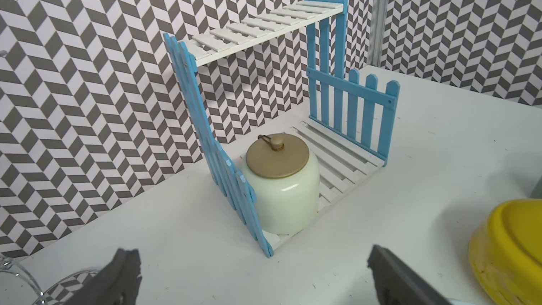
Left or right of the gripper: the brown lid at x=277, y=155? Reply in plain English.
To grasp the brown lid at x=277, y=155, the jaws have to slide right.
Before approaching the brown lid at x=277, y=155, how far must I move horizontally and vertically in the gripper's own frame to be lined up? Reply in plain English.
To center the brown lid at x=277, y=155 on the tool axis, the gripper moves 2.2 inches right and 5.0 inches down.
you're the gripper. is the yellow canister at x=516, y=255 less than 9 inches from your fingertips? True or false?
False.
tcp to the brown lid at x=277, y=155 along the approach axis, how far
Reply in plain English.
Counting only the direction the gripper points, the brown lid at x=277, y=155 is ahead of the jaw tips by 9.7 inches.
